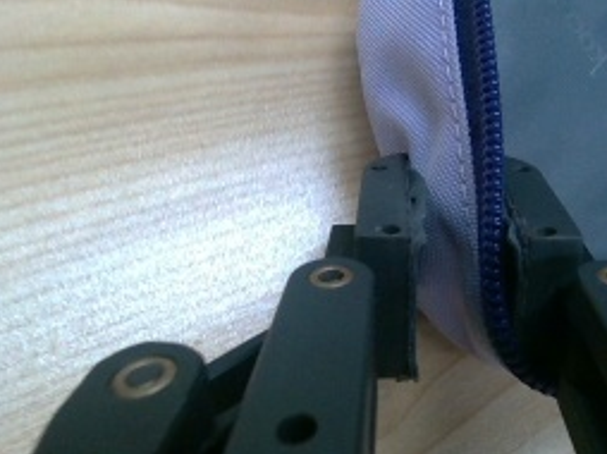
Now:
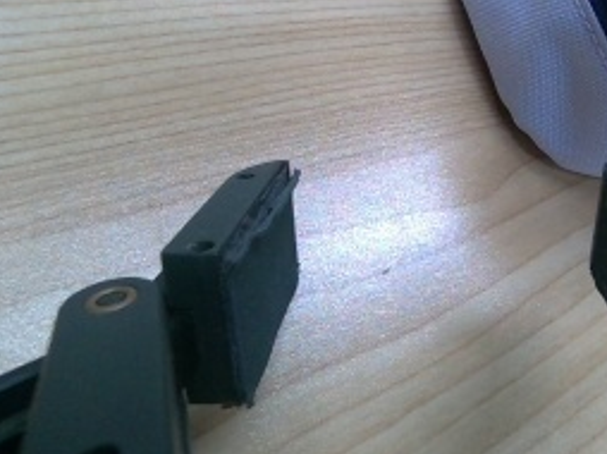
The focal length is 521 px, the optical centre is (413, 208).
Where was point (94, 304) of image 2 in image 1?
on the gripper
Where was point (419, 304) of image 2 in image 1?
out of view
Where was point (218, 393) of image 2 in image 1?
on the gripper
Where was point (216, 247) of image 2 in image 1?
on the gripper
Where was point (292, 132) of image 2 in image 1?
hidden
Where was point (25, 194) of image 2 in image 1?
out of view
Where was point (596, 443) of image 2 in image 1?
out of view
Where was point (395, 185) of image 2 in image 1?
hidden
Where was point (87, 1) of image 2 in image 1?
out of view
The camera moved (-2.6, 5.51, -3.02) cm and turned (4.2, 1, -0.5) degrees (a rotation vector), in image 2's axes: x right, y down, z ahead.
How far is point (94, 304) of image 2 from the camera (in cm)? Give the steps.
Same point in image 1: it moves with the camera, so can't triangulate
Estimated depth ≈ 6.6 cm
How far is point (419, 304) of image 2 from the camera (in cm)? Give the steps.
Same point in image 1: out of view, so can't triangulate
Estimated depth ≈ 11.2 cm
